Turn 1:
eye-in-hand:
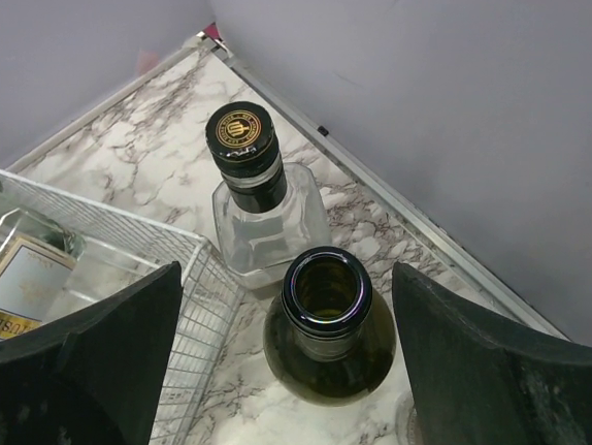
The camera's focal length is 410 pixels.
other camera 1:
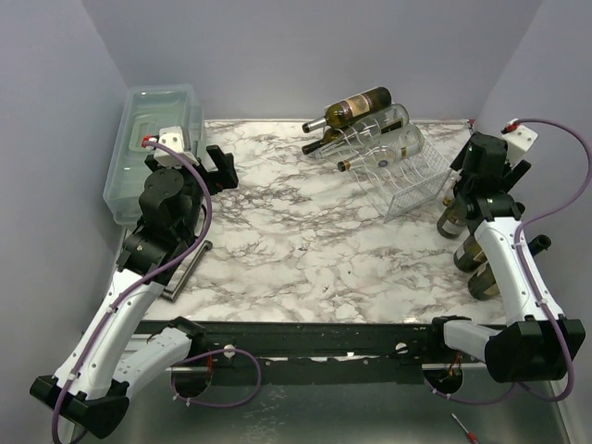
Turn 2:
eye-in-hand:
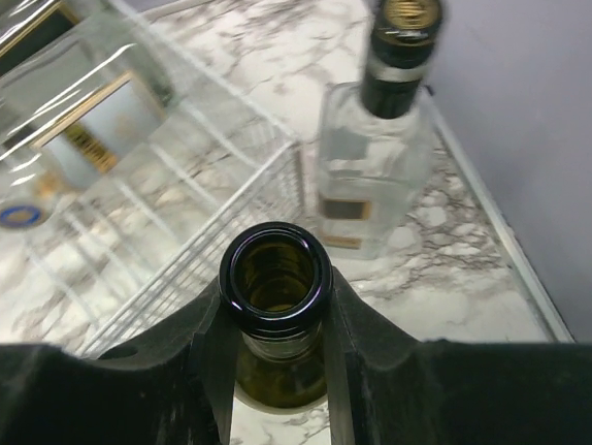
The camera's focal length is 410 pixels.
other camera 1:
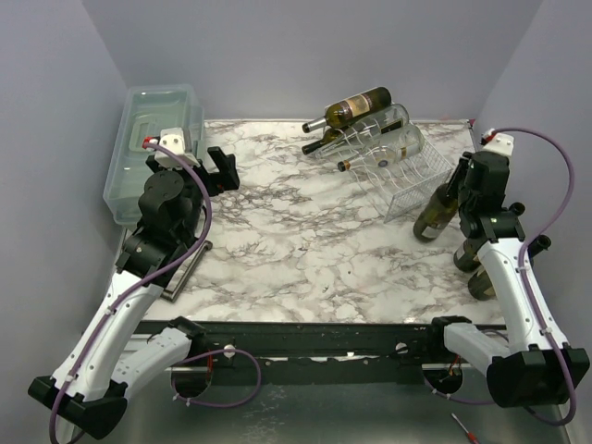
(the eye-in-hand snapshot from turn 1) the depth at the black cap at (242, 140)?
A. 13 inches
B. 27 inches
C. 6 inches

C

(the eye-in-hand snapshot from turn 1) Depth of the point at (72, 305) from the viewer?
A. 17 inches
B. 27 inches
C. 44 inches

A

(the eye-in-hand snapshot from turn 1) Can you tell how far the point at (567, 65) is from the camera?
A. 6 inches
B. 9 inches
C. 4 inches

B

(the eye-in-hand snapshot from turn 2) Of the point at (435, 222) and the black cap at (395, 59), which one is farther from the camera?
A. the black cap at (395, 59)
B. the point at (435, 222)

B

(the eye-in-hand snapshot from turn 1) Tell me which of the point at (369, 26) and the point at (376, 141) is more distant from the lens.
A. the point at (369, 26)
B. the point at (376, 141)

B

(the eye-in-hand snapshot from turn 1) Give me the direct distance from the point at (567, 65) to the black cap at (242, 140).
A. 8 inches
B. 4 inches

A

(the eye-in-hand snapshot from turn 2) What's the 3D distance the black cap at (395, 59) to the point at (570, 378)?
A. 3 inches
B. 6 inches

B

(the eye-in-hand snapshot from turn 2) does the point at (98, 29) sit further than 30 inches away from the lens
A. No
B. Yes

A

